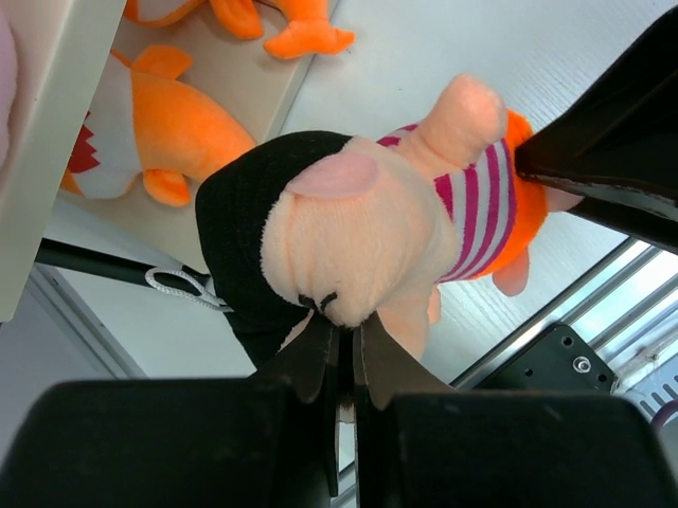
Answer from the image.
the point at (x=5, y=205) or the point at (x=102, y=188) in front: The point at (x=5, y=205)
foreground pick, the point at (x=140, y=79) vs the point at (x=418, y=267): The point at (x=418, y=267)
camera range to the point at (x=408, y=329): 14.3 cm
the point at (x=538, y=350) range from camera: 34.4 cm
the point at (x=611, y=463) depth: 2.9 cm
